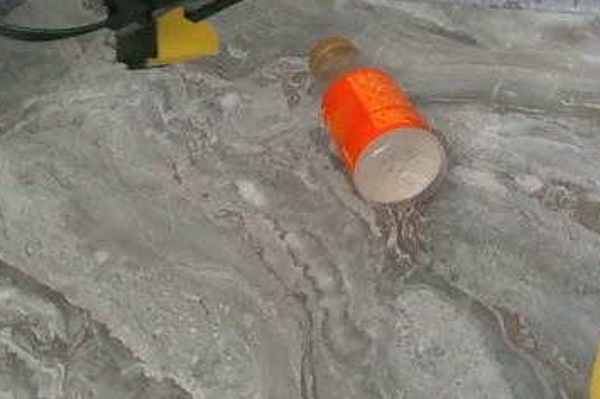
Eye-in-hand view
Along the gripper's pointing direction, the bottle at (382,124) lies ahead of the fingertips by 29.4cm.
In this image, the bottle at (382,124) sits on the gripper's right.
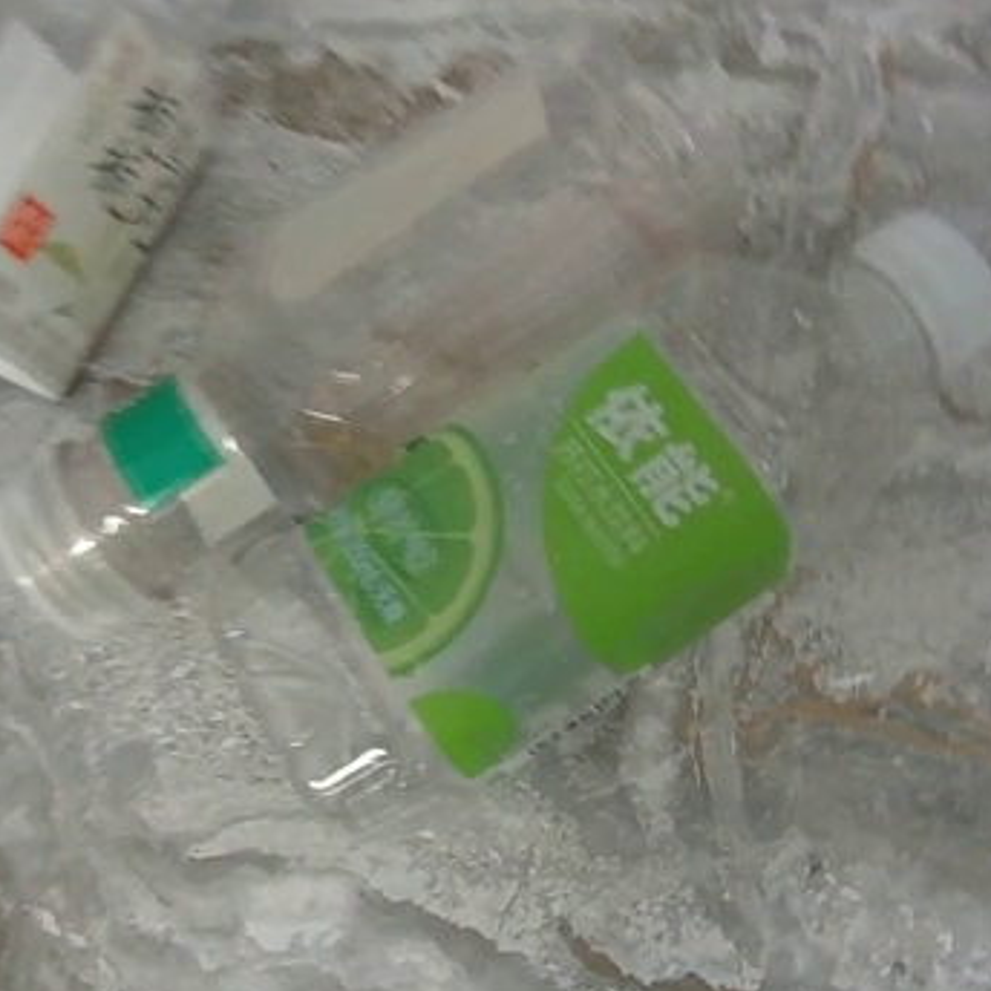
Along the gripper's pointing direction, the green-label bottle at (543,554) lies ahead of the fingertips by 9.5cm.
